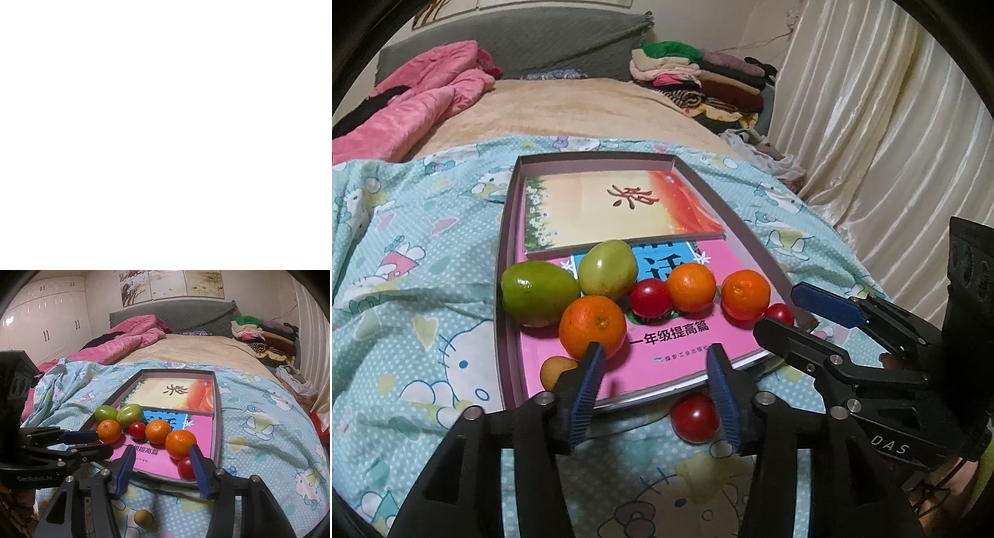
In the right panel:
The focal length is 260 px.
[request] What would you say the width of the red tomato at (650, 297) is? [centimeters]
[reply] That'd be about 2.8 centimeters.
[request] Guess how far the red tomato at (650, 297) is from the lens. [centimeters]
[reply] Estimated at 17.1 centimeters.
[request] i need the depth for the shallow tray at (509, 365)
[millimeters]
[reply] I'd say 124 millimeters.
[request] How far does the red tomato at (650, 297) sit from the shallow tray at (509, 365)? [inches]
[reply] Estimated: 4.0 inches.
